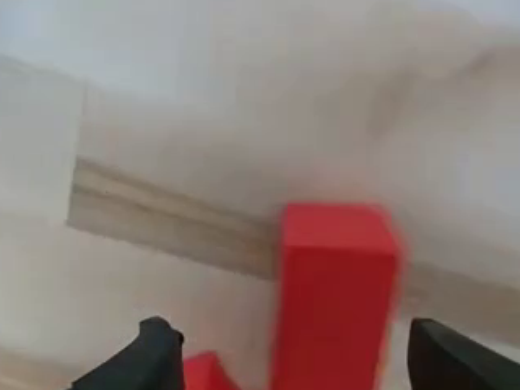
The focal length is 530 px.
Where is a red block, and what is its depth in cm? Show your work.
Pixel: (342, 249)
Edges: (278, 315), (387, 323)
Apparent span = √((387 − 278)² + (323 − 315)²) = 109 px
Physical span ≈ 2.8 cm
Distance from the camera = focal length × physical span ÷ apparent span = 530 × 2.8 ÷ 109 = 13.6 cm
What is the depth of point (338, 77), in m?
0.139
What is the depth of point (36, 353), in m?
0.186
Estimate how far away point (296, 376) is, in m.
0.147
